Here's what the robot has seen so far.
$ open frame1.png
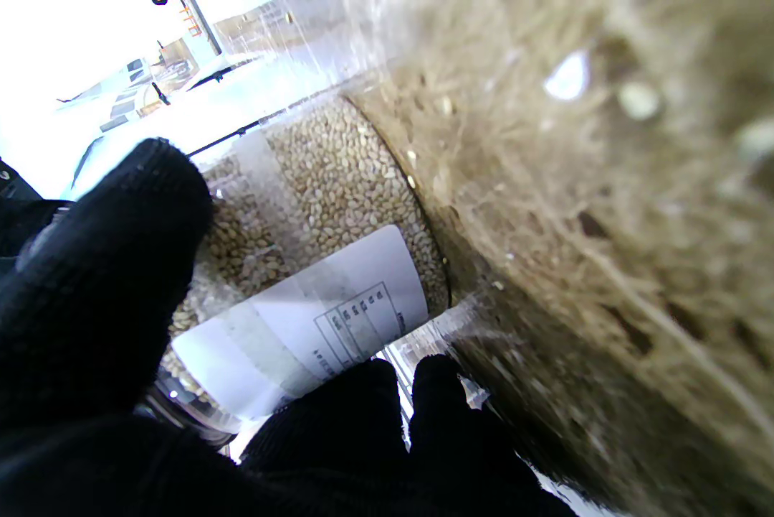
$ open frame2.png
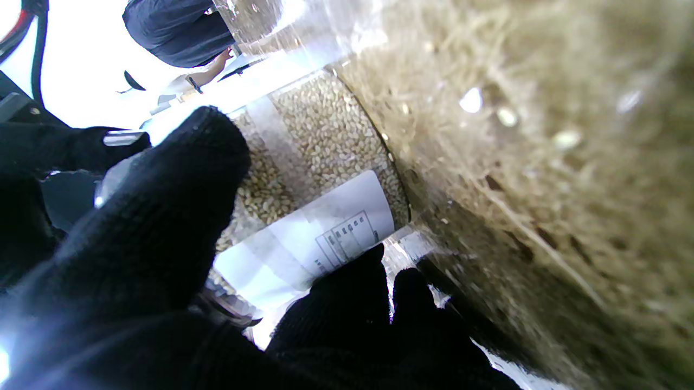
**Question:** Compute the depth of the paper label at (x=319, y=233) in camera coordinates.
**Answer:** about 10.5 centimetres

